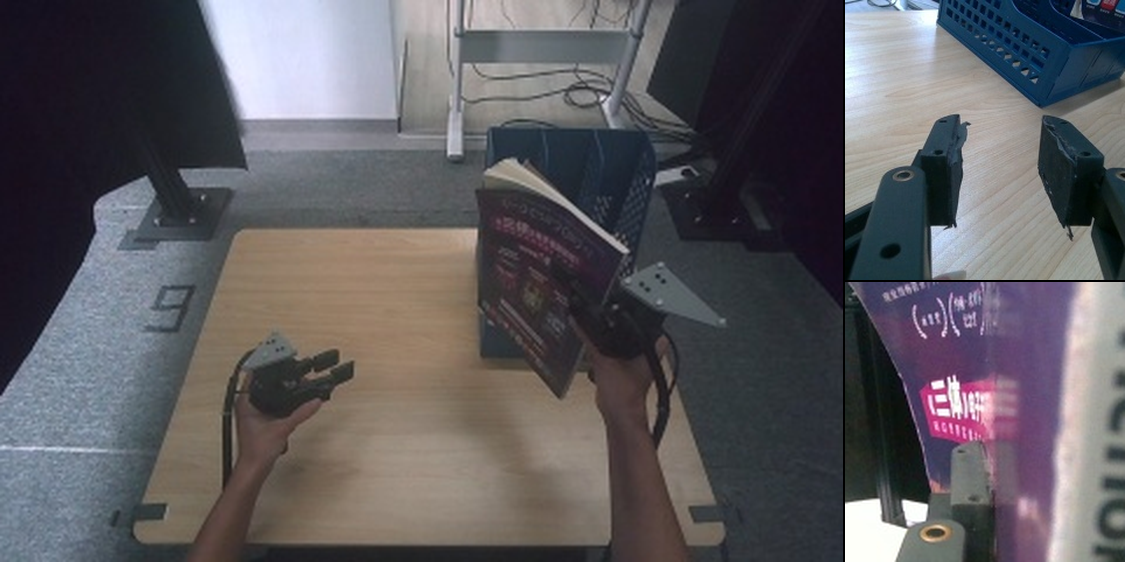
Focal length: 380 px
Query: What depth does the camera see the point at [882, 444] at? No need to be exact. Say it as you would aloud.
Result: one hundred sixty-two centimetres
Query: Which sits closer to the camera, the point at [852, 399] or the point at [881, 552], in this frame?
Result: the point at [881, 552]
Query: What's the z-distance of the point at [852, 534] from the camera? No need to be exact. Say it as you would aloud.
Result: sixty-six centimetres
Query: distance the point at [854, 297] and the point at [852, 534]
No need to be exact. Say it as you would aloud.
Result: one hundred ten centimetres
